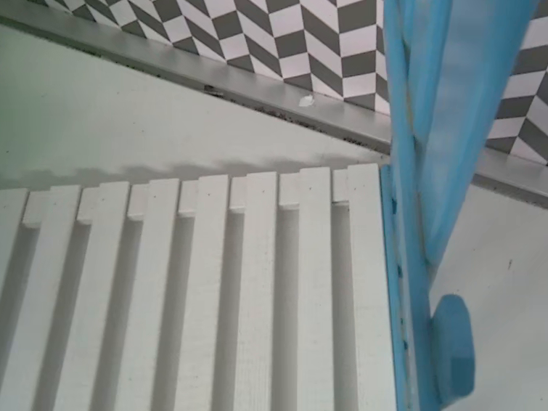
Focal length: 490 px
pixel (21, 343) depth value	29.8cm
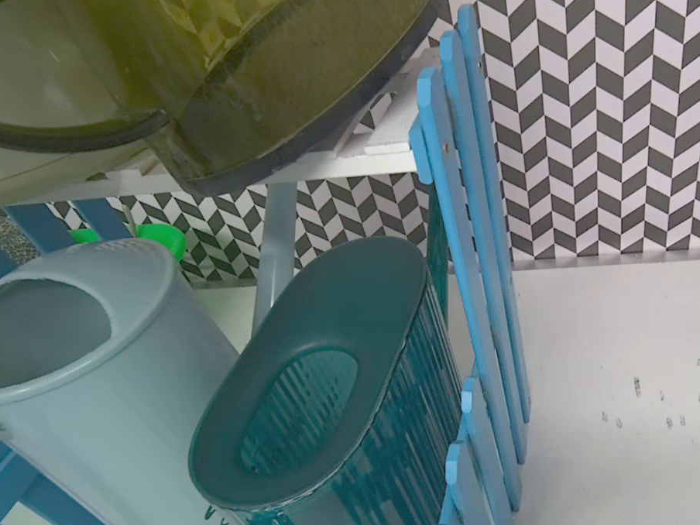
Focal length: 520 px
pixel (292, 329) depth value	27.4cm
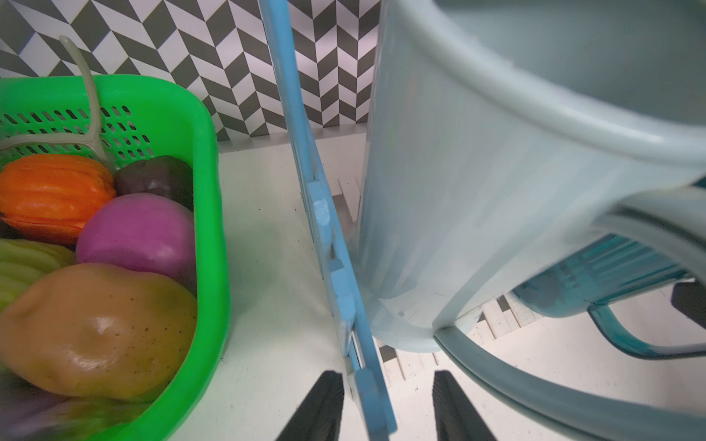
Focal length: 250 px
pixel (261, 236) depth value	27.1cm
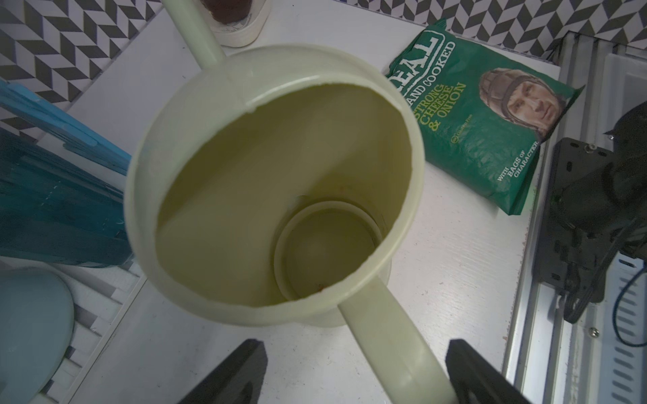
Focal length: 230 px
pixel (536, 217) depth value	28.1cm
